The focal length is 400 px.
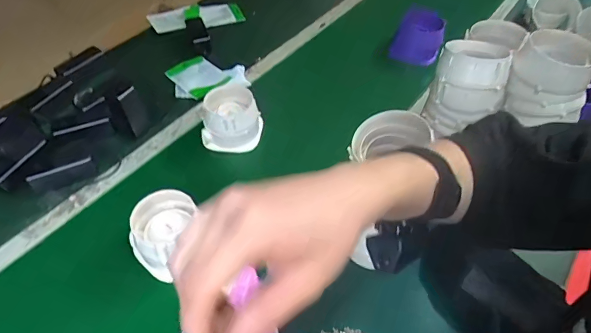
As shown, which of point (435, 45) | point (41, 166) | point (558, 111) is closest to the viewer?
point (558, 111)

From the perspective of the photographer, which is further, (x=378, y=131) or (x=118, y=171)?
(x=118, y=171)

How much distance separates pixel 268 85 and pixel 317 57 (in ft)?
0.599

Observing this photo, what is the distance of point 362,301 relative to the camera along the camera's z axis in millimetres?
769

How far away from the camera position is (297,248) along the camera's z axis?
8.06 inches

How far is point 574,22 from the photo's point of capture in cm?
112.0

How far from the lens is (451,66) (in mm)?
694

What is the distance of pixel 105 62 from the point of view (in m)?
1.079

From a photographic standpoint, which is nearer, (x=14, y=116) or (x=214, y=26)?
(x=14, y=116)

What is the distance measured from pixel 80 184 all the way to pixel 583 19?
4.459 feet

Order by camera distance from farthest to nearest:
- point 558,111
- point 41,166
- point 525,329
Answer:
point 41,166 → point 558,111 → point 525,329

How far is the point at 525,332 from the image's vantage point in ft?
1.916

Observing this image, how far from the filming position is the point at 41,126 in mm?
964

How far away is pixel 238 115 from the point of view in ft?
3.024

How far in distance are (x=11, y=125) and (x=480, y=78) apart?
100.6cm

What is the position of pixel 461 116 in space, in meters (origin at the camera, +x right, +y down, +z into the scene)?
(0.306, -0.093, 0.739)

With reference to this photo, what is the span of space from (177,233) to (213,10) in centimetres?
84.5

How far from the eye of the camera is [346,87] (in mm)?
1450

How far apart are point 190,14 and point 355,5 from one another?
540 mm

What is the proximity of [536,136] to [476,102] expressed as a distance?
401 millimetres

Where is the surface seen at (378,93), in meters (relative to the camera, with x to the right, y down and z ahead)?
(0.319, -0.280, 1.528)

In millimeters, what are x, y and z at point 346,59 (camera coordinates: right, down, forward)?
(174, -366, 1370)

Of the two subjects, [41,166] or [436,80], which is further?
[41,166]
